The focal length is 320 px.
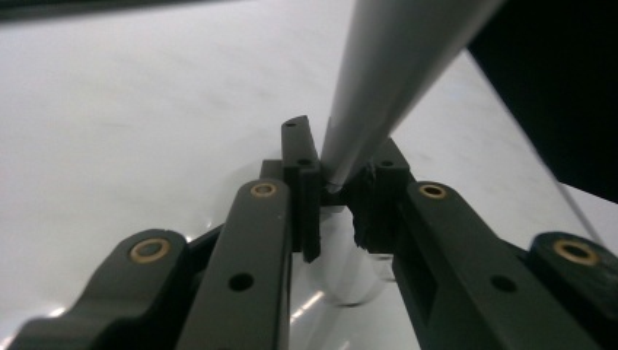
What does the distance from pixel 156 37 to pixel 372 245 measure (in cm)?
10.4

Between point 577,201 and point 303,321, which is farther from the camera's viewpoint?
point 577,201

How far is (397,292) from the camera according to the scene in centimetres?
12.4

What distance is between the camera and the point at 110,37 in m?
0.106

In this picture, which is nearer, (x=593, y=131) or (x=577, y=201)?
(x=593, y=131)

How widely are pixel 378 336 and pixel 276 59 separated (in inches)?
4.62

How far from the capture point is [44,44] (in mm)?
96

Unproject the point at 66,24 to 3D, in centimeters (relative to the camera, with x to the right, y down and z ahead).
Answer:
(-7.9, -4.9, 10.1)

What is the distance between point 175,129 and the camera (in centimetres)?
10.6

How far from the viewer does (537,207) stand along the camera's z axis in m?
0.193

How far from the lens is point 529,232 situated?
18.0 centimetres

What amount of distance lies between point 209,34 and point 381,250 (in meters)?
0.104

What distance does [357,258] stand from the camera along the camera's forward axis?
0.121m

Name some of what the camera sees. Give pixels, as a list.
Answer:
- pen [394, 79]

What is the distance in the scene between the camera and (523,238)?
17.6 centimetres

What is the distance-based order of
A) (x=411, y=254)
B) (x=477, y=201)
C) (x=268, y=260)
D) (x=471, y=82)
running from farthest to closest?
(x=471, y=82), (x=477, y=201), (x=411, y=254), (x=268, y=260)

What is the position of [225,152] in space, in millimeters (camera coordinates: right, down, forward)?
(-29, -8, 111)
